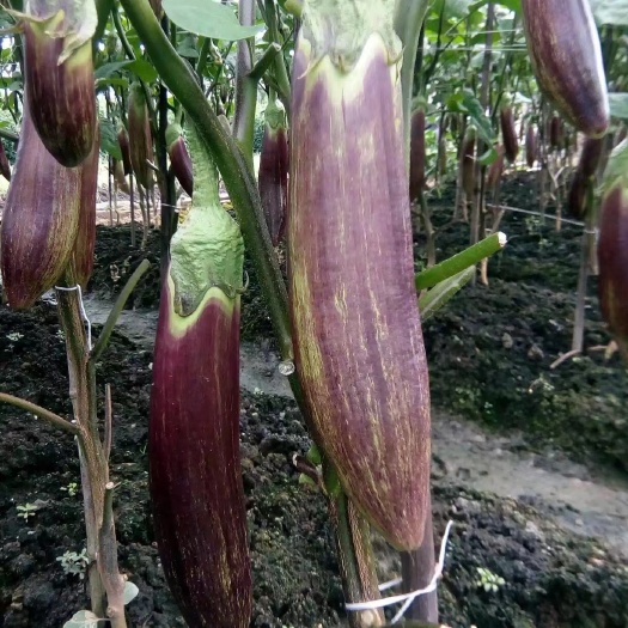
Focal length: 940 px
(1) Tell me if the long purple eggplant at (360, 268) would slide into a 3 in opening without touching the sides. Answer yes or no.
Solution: yes
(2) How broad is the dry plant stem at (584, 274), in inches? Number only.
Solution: 0.5
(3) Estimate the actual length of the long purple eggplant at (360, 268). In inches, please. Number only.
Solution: 9.6
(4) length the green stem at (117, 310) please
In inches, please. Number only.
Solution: 3.0
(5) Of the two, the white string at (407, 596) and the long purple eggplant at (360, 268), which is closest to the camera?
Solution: long purple eggplant
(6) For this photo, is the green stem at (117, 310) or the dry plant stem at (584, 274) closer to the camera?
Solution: green stem
